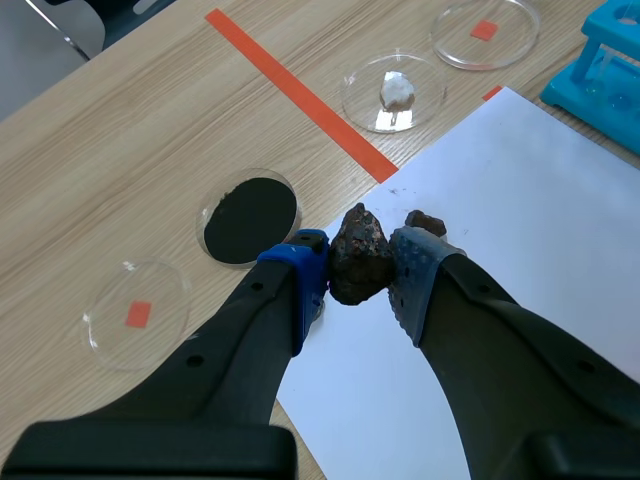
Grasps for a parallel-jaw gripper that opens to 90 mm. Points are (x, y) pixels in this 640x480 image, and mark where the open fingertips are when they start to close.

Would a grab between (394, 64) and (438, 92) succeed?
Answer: No

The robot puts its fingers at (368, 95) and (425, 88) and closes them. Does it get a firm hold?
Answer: Yes

